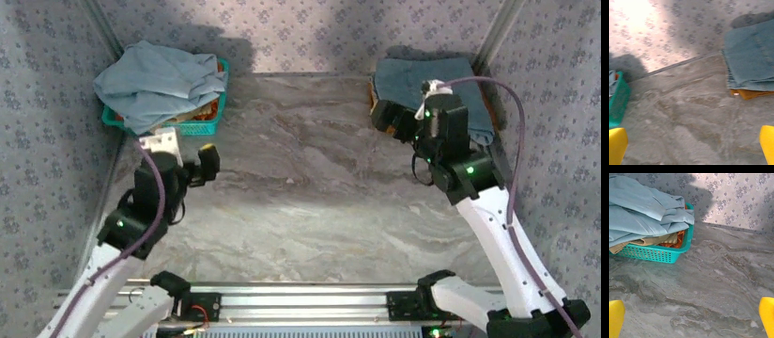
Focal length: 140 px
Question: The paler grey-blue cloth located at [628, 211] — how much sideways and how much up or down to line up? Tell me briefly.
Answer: About 0.160 metres to the left and 0.026 metres up.

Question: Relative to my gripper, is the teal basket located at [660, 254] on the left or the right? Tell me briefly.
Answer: I'd say left.

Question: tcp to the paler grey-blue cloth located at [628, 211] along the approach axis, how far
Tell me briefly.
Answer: 0.289 metres or so.

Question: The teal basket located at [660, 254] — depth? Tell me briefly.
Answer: The depth is 0.395 metres.

